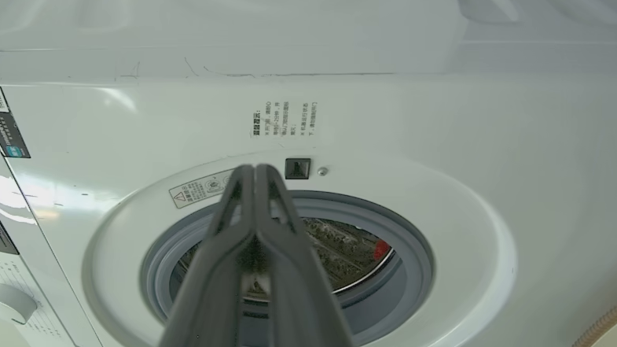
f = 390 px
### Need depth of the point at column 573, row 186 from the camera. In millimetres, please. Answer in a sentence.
The point at column 573, row 186 sits about 372 millimetres away.

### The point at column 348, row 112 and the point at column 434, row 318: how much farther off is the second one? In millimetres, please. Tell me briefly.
Close to 257 millimetres.

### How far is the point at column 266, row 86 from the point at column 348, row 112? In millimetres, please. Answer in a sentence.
That's roughly 64 millimetres.

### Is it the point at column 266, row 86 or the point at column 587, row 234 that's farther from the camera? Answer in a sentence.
The point at column 587, row 234 lies farther out.

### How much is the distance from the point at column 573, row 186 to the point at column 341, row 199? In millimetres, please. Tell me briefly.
202 millimetres or so.

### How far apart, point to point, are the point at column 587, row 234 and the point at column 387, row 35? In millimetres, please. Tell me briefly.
Best guess: 285 millimetres.

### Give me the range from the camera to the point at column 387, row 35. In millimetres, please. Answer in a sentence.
The depth is 332 millimetres.

